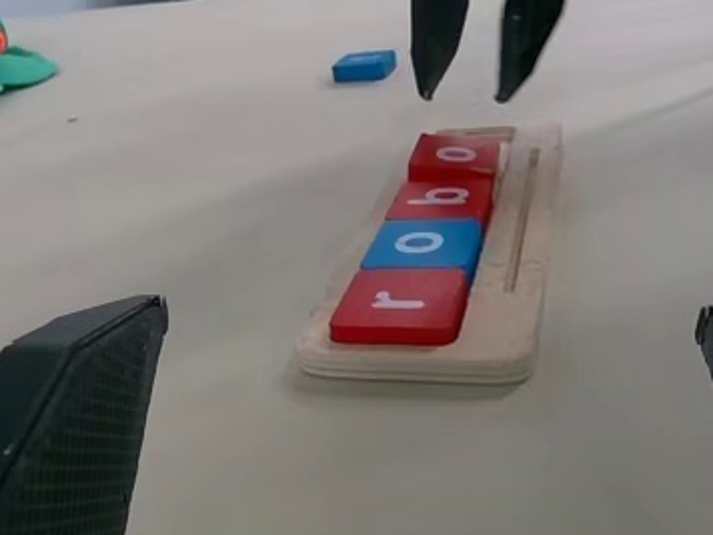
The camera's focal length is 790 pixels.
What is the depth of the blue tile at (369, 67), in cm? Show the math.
Physical span ~ 3.4 cm
Edges: (333, 67), (395, 67)
Apparent span = 395 - 333 = 62 px
Distance = focal length * physical span / apparent span = 790 * 3.4 / 62 = 43.3 cm
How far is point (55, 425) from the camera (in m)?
0.066
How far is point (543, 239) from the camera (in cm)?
23.3
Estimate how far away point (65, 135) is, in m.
0.439
